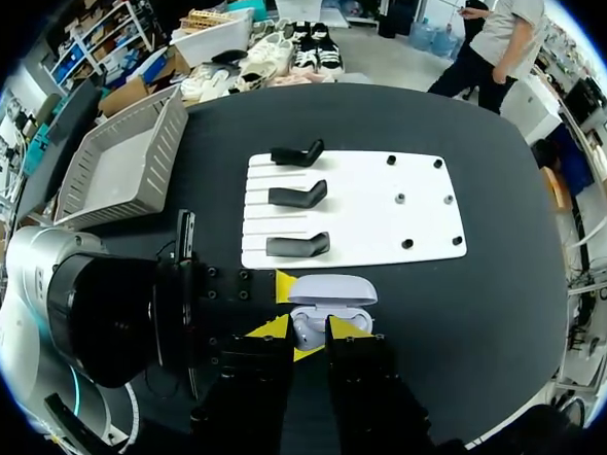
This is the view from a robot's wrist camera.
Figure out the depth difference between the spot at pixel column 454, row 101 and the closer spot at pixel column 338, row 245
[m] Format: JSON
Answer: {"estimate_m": 0.092}
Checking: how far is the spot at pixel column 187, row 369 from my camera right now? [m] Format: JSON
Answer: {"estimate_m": 0.107}
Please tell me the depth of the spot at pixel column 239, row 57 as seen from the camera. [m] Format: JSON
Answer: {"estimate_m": 0.649}
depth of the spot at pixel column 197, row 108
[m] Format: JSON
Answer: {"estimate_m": 0.364}
